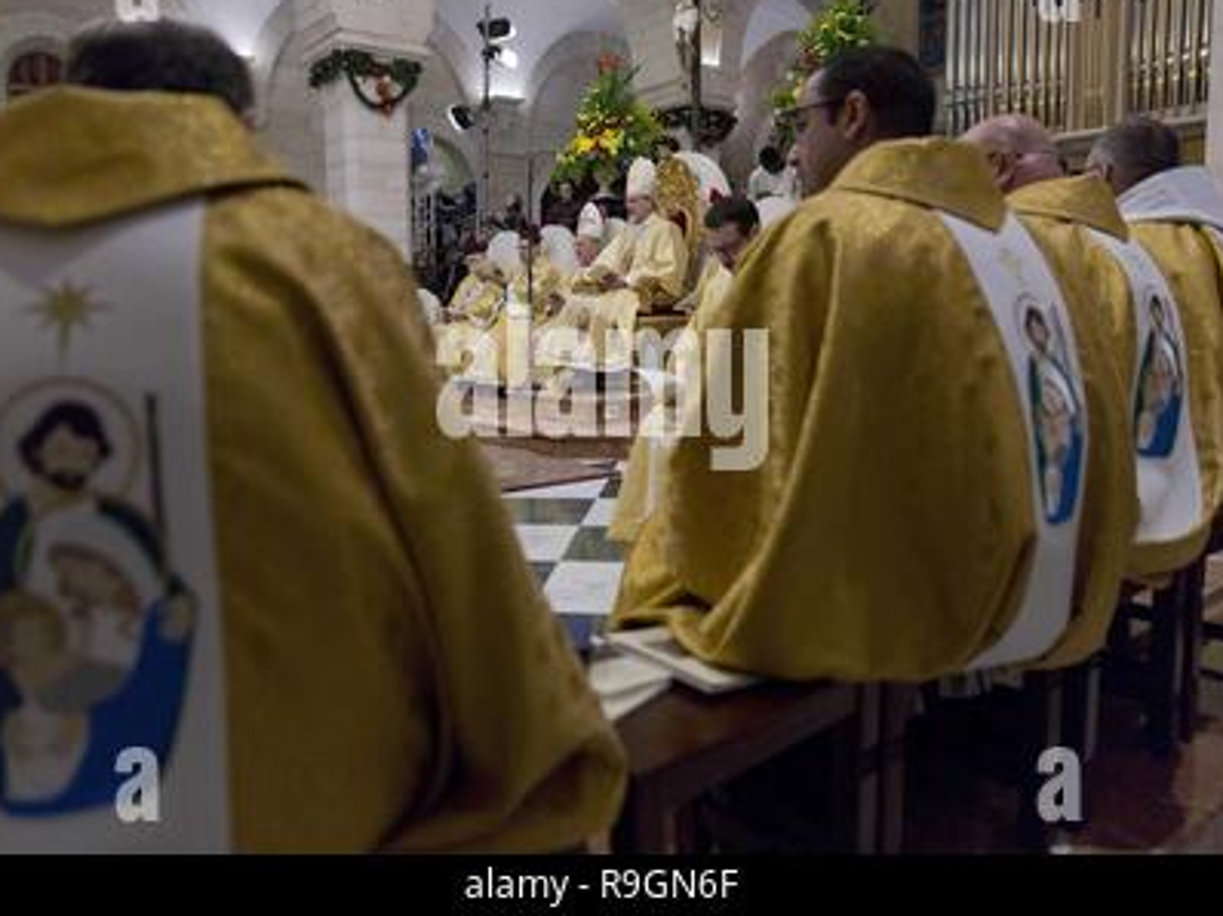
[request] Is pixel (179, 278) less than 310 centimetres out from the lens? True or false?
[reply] True.
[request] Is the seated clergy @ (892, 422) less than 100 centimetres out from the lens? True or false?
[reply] False.
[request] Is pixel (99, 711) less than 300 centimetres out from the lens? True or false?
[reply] True.
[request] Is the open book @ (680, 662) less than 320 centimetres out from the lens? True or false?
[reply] True.
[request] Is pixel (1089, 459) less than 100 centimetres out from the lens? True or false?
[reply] False.
